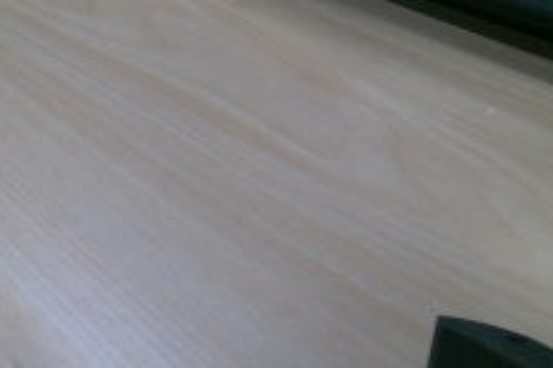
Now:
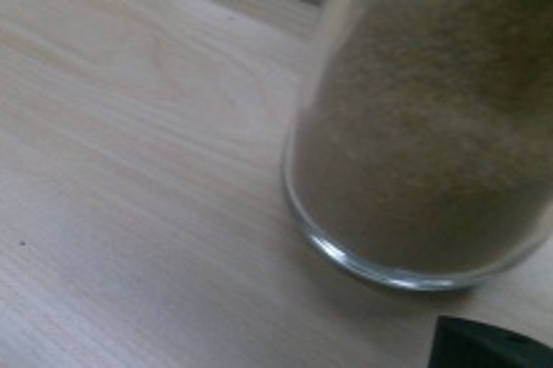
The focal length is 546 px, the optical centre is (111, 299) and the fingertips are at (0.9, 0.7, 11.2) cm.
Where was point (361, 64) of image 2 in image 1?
out of view
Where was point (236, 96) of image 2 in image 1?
[512, 218]
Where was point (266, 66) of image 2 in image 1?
[546, 180]
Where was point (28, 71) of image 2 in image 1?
[234, 160]
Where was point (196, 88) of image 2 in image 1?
[456, 203]
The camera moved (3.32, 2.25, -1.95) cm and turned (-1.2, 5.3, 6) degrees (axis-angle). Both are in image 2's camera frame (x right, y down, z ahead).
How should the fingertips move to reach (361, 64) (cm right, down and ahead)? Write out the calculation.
Match in image 1: out of view, so can't triangulate
Depth by eye ~ 6.9 cm
Right of the camera = (x - centre x) * depth / focal length = (361 - 111) * 6.9 / 546 = 3.2 cm
Down from the camera = (y - centre y) * depth / focal length = (64 - 299) * 6.9 / 546 = -3.0 cm
Offset = (right, down, depth) - fingertips = (3.2, -3.0, 6.9) - (0.9, 0.7, 11.2) = (2.3, -3.7, -4.3) cm
Between the fingers? no
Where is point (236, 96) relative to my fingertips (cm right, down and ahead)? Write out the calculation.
Match in image 1: (512, 218)
Lens distortion: small
Without the rotation = (512, 218) rotated by (1.2, -5.3, -6) degrees = (430, 175)
Parallax in x = 430 - 236 = 194 px
Pixels from centre = 430 - 111 = 319 px
Depth = (focal length * move right - pixels from centre * move ahead) / parallax = (546 * 3.32 - 319 * (-1.95)) / 194 = (1812.72 - (-622.05)) / 194 = 2434.77 / 194 = 12.6 cm
Right of the camera = (x - centre x) * depth / focal length = (236 - 111) * 12.6 / 546 = 2.9 cm
Down from the camera = (y - centre y) * depth / focal length = (96 - 299) * 12.6 / 546 = -4.7 cm
Offset = (right, down, depth) - fingertips = (2.9, -4.7, 12.6) - (0.9, 0.7, 11.2) = (2.0, -5.4, 1.4) cm
Between the fingers? no
